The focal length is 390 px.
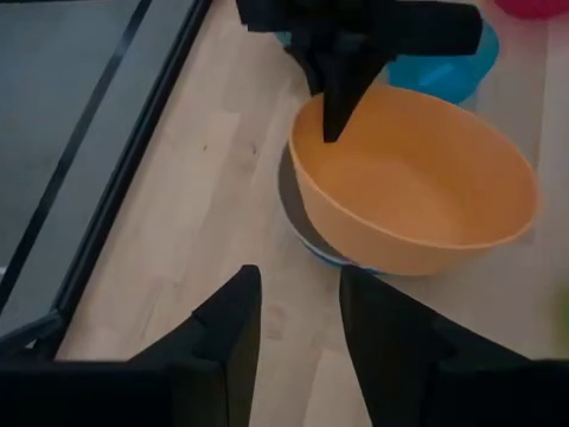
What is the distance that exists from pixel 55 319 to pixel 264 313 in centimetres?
24.8

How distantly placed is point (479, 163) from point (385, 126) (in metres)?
0.08

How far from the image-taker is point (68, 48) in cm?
184.9

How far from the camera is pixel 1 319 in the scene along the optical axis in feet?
4.41

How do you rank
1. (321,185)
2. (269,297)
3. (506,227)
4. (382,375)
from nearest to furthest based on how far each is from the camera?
(382,375), (506,227), (321,185), (269,297)

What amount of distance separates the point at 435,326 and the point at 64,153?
1815 millimetres

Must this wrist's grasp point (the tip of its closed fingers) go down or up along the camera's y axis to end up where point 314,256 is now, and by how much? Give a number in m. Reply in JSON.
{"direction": "down", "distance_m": 0.027}

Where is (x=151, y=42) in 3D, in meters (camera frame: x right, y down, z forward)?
(-0.608, -0.779, 1.720)

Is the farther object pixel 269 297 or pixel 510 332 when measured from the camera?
pixel 269 297

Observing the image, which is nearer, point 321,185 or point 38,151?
point 321,185

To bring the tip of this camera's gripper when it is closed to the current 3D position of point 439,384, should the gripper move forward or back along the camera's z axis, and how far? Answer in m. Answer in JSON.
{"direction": "back", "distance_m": 0.051}

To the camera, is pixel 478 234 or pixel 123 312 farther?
pixel 123 312

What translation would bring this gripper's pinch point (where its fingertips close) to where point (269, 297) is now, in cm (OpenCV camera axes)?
(-2.2, 7.0, 30.5)

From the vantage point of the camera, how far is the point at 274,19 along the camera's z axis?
1.020 feet

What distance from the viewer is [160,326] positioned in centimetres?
42.9

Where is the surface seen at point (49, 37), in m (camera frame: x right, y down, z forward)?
(-1.213, -0.908, 1.920)

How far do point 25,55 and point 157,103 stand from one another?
190.0 cm

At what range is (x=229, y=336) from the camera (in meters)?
0.07

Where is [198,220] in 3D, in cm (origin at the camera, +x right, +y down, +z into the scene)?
(-10.7, 0.8, 47.2)

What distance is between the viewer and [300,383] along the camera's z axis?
37.5cm

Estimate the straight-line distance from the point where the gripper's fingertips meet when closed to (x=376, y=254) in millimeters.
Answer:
147

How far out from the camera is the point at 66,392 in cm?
3.5

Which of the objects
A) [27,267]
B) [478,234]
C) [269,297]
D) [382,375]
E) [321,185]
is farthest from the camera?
[27,267]

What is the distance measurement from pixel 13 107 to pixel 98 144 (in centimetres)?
61.7

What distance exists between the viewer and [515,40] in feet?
1.54

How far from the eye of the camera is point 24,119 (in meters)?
1.73

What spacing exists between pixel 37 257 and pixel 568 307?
5.246ft
